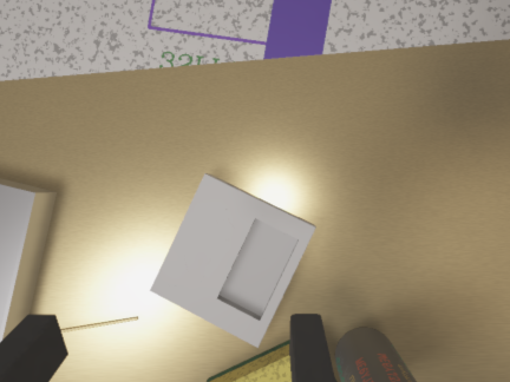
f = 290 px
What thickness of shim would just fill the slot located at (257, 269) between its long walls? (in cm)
about 4.2 cm

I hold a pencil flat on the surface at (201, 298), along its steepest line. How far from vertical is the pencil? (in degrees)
about 90 deg

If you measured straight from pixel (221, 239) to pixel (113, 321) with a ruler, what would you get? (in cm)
about 13.5 cm

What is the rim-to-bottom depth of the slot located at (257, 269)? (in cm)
about 0.9 cm

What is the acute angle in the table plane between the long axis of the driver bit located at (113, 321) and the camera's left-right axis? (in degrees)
about 11 deg

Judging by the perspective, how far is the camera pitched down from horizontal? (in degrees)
about 84 deg

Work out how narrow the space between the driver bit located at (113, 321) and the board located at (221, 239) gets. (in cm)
about 3.6 cm

